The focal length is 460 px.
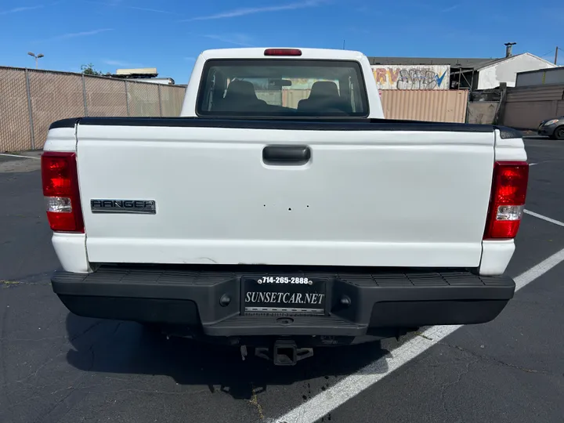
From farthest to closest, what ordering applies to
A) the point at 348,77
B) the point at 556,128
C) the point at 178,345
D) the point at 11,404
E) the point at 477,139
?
the point at 556,128, the point at 348,77, the point at 178,345, the point at 11,404, the point at 477,139

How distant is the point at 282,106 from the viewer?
4191mm

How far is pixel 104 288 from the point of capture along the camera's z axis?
231 centimetres

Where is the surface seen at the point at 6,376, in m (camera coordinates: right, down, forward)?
(-1.85, 1.11, 3.05)

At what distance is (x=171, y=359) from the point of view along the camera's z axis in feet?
10.9

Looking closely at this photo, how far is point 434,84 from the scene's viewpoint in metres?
33.3

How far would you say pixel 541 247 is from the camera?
20.2 feet

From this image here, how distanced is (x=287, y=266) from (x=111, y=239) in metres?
0.93

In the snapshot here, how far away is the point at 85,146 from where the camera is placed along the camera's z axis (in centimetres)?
224

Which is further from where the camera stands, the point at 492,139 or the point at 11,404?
the point at 11,404

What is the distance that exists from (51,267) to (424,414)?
165 inches

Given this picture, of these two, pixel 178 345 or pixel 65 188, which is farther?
pixel 178 345

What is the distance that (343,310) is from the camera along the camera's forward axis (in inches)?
92.6

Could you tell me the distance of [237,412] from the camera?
2.73 metres

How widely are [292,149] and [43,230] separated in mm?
5454

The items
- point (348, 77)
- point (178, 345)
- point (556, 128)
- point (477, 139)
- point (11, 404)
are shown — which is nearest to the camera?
point (477, 139)

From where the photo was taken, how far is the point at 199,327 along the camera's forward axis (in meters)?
2.38

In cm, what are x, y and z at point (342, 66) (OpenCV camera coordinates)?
(56, -133, 418)

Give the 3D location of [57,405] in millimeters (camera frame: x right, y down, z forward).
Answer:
(-1364, 1178, 2768)

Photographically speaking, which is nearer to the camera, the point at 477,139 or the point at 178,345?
the point at 477,139

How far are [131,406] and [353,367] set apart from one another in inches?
59.4

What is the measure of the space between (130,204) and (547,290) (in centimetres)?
431

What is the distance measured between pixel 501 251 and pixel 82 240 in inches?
85.5
